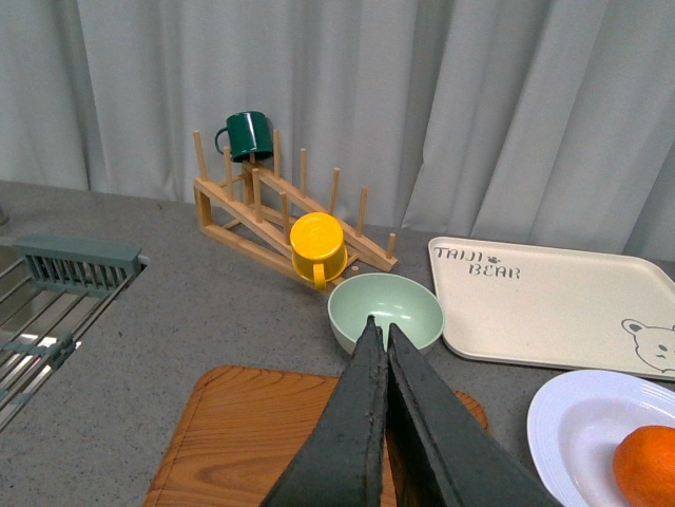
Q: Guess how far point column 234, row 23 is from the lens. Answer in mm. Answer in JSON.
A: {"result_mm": 620}
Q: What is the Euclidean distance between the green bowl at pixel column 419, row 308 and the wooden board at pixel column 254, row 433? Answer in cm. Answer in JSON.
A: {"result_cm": 24.5}
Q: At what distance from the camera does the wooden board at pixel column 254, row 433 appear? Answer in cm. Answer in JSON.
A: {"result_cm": 39.2}
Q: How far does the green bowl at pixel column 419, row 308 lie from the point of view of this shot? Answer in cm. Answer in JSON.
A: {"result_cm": 52.5}
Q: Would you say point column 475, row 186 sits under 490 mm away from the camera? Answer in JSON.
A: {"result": false}
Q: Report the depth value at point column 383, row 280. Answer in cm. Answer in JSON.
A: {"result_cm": 54.3}
